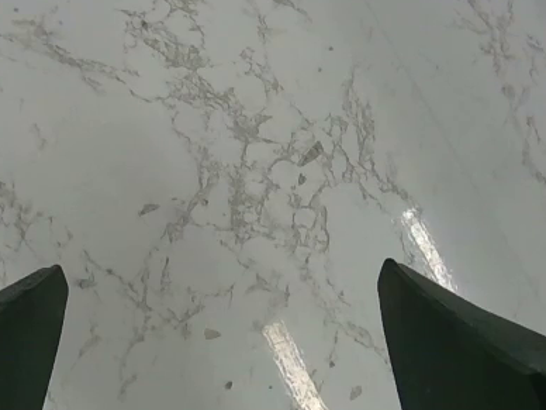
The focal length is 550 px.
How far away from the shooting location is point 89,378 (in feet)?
1.059

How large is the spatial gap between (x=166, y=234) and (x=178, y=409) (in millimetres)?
110

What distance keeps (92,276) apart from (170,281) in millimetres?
50

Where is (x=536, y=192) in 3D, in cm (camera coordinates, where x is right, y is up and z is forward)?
(21.1, 1.0, 46.2)

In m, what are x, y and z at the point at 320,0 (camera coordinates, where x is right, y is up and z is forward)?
(0.037, 0.165, 0.450)

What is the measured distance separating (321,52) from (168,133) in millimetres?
142

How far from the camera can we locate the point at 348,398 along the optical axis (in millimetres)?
368

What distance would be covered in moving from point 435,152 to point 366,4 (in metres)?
0.135

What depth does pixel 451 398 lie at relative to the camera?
0.347 ft

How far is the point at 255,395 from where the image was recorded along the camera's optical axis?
35.0 centimetres

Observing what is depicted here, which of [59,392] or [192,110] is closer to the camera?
[59,392]

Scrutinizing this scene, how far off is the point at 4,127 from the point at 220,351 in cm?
20.2

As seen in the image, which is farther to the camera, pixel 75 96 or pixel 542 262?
pixel 542 262

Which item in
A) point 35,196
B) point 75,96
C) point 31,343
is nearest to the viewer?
point 31,343

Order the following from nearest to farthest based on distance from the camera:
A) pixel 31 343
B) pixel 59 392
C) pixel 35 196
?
pixel 31 343, pixel 59 392, pixel 35 196

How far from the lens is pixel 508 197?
451 mm

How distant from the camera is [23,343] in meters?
0.114

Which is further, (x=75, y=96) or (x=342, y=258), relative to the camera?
(x=342, y=258)

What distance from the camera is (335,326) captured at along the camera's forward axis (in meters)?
0.379

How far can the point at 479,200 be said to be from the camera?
442 mm

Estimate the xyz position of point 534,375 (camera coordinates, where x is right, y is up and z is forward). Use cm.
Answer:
(3.6, -2.4, 7.9)

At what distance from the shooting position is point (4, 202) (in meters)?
0.335

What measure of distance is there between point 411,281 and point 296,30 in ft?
1.127
